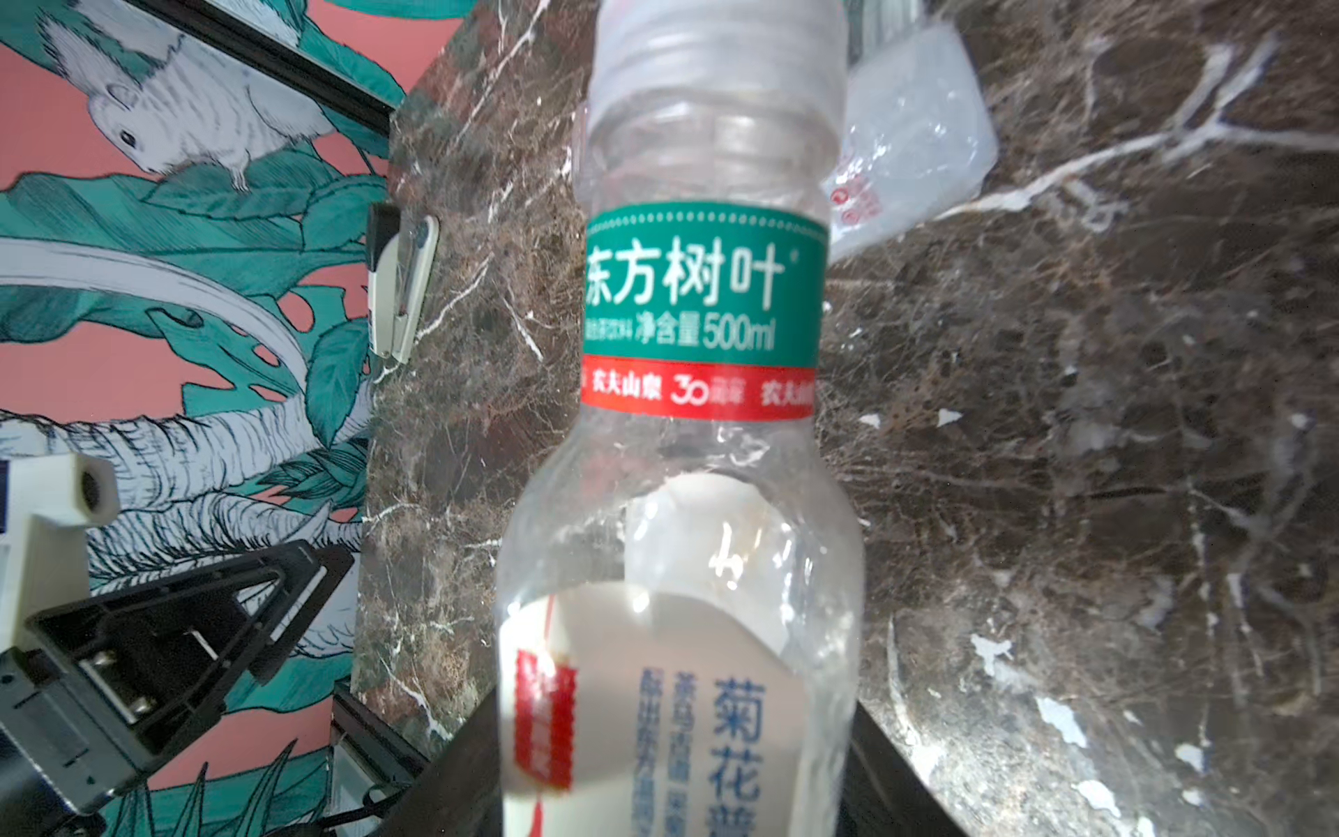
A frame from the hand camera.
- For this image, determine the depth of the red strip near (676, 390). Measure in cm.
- 7 cm
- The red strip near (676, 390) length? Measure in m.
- 0.04 m
